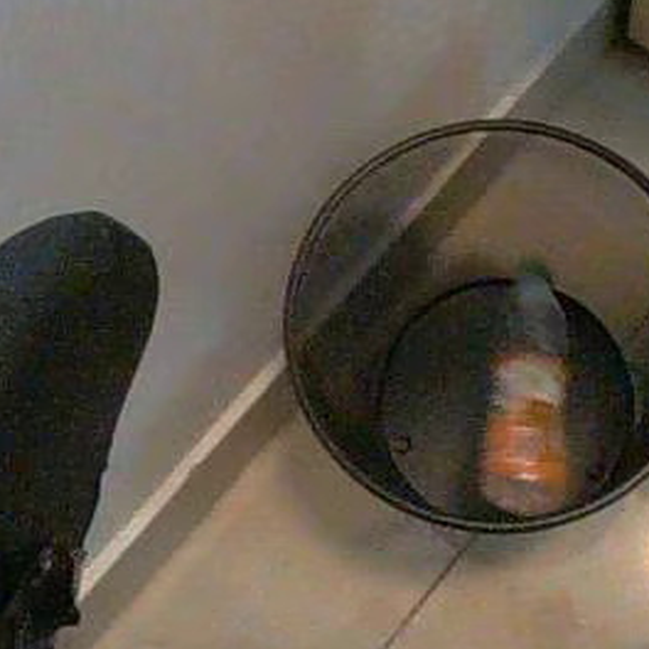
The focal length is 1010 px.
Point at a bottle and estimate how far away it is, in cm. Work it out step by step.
Pixel: (524, 441)
Endpoints: (492, 392), (564, 392)
Apparent size = 564 - 492 = 72 px
Physical size ≈ 5.5 cm
Depth = focal length · physical size / apparent size = 1010 · 5.5 / 72 = 77.2 cm
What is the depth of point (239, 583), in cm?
74.6
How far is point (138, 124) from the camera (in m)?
0.458
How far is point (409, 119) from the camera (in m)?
0.677
